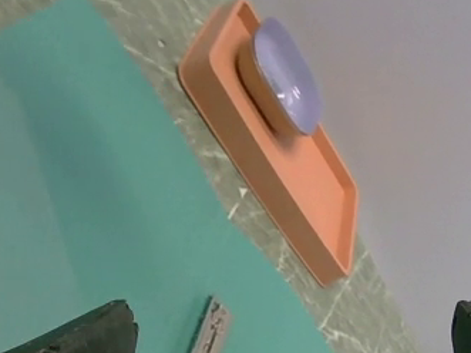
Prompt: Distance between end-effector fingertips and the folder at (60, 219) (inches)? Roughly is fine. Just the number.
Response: 11

